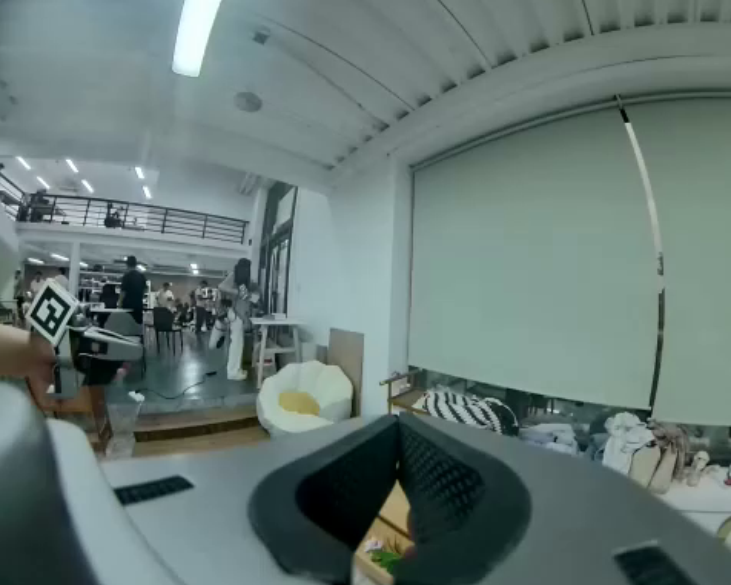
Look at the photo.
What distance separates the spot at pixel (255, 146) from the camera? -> About 2.18 metres
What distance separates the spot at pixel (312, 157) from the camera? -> About 2.47 metres
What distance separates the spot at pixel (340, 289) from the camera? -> About 2.49 metres
